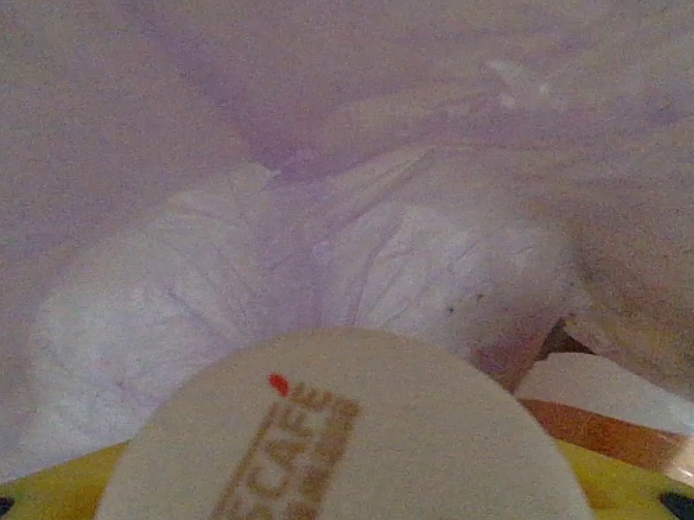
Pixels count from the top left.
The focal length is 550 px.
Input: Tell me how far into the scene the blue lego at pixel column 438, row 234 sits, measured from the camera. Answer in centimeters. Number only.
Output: can't see any blue lego
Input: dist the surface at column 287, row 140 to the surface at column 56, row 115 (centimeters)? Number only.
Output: 7
